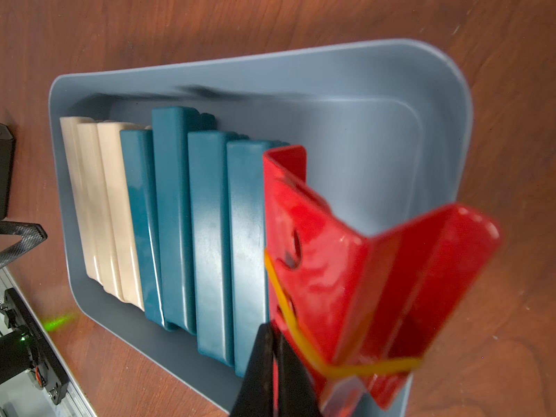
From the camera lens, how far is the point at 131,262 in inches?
7.14

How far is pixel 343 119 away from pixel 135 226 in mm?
156

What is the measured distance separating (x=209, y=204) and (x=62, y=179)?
0.550 feet

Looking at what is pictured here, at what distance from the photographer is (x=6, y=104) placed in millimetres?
330

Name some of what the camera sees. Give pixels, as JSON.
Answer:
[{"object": "red pruning pliers", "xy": [335, 259]}]

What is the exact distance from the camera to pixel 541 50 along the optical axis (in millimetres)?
90

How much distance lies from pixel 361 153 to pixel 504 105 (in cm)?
5.9

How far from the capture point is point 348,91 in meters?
0.116

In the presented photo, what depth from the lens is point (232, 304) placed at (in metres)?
0.139

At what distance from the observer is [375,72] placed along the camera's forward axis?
0.097 meters

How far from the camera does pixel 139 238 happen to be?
0.170m

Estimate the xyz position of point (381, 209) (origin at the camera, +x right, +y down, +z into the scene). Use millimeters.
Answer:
(55, 1, 123)

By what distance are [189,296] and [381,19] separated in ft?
0.596

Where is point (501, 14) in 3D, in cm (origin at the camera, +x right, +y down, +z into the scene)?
(9.1, -7.4, 9.3)

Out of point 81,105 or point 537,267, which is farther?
point 81,105

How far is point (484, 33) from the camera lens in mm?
96

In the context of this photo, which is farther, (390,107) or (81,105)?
(81,105)

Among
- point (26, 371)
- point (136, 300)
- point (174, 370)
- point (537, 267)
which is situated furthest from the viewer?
point (26, 371)
